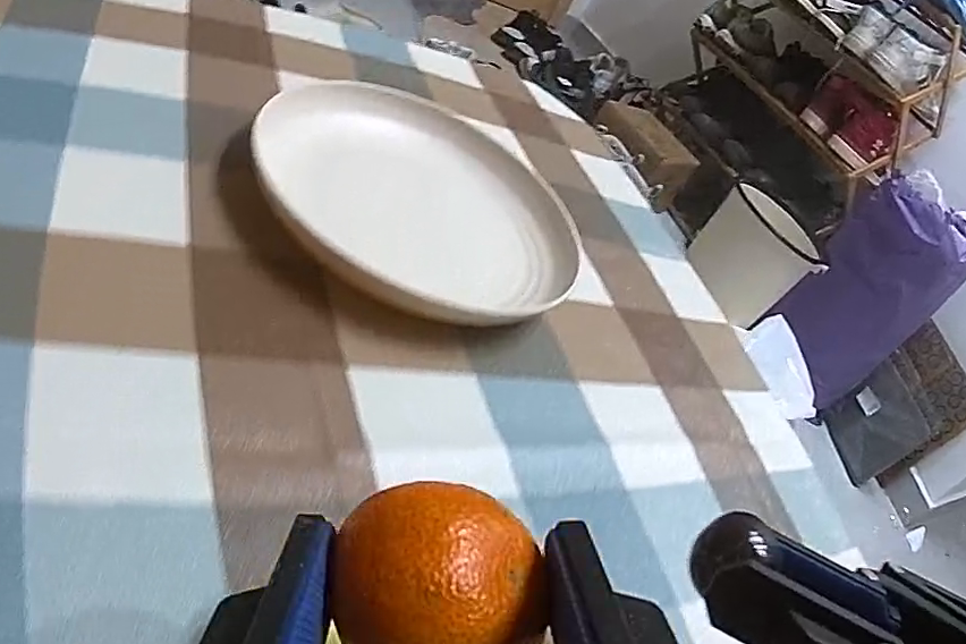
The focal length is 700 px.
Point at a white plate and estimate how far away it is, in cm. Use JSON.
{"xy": [405, 201], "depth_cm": 39.7}
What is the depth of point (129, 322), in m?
0.26
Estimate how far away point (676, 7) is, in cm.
208.9
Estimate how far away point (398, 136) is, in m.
0.43
